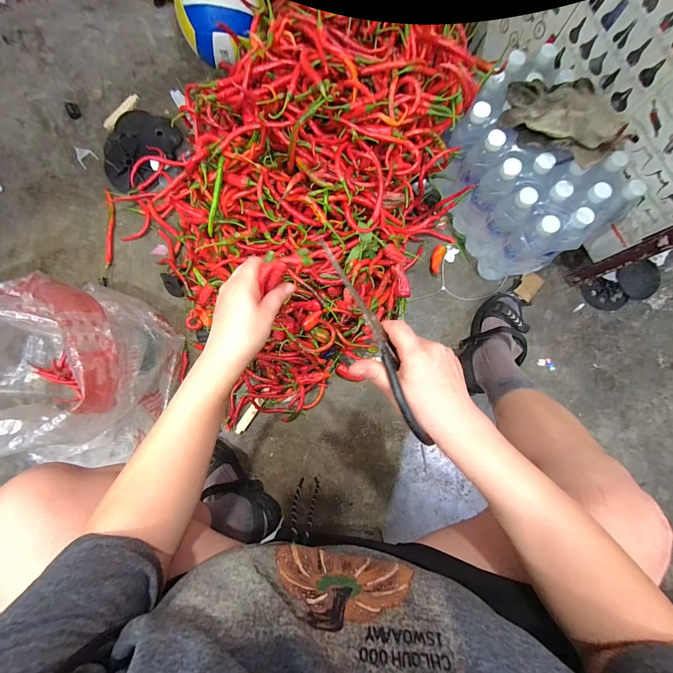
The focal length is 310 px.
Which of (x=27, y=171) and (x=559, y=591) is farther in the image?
(x=27, y=171)

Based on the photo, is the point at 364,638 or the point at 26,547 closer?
the point at 364,638

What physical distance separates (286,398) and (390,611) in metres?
0.53

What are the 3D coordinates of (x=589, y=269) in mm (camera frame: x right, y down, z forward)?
(539, -143, 670)

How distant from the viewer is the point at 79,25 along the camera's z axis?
84.1 cm

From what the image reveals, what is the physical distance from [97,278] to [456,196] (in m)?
0.83

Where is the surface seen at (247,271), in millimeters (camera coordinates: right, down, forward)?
(-94, -68, 331)

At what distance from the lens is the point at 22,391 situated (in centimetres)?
69.5

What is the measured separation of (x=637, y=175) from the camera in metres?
0.56

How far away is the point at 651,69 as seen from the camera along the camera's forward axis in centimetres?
48.6

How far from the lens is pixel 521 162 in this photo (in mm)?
560

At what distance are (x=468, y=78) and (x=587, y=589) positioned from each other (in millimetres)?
689

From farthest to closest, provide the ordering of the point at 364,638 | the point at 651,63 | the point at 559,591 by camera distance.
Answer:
the point at 651,63 → the point at 559,591 → the point at 364,638

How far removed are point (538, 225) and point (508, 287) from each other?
0.21 metres

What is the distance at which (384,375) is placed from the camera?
0.28 m

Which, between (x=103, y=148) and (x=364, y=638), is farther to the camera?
(x=103, y=148)

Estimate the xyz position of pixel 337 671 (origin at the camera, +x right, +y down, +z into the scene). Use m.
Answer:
(0.000, 0.175, 0.164)

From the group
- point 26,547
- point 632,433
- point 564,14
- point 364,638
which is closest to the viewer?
point 364,638

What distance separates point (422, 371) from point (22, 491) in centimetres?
39.3

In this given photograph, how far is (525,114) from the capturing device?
0.53 metres

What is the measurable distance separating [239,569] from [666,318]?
1001 mm

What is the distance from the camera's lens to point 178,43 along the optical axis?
0.83 meters

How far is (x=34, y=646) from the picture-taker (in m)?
0.16
